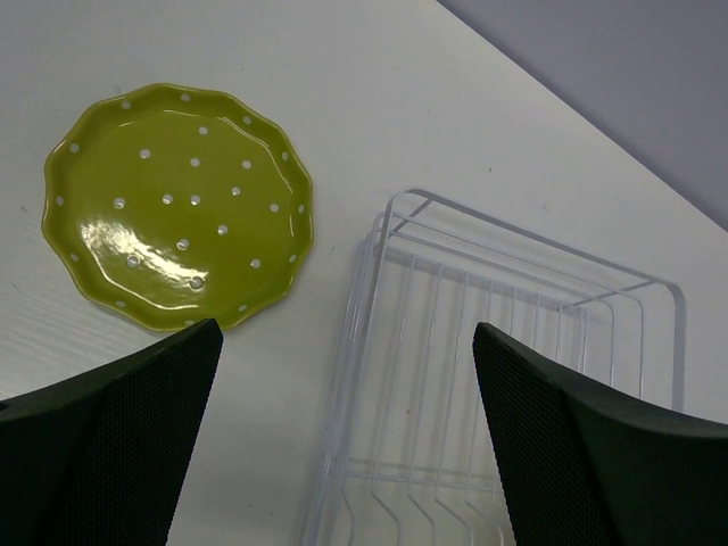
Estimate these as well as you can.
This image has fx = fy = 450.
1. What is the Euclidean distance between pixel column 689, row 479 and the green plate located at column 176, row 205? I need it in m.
around 0.357 m
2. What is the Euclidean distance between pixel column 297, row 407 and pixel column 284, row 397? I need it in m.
around 0.014 m
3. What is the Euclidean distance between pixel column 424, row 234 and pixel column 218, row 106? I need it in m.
around 0.217 m
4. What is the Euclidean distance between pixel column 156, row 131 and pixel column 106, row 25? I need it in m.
around 0.098 m
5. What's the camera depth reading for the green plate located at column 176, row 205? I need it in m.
around 0.347 m
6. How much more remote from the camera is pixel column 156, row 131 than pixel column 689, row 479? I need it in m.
around 0.295 m
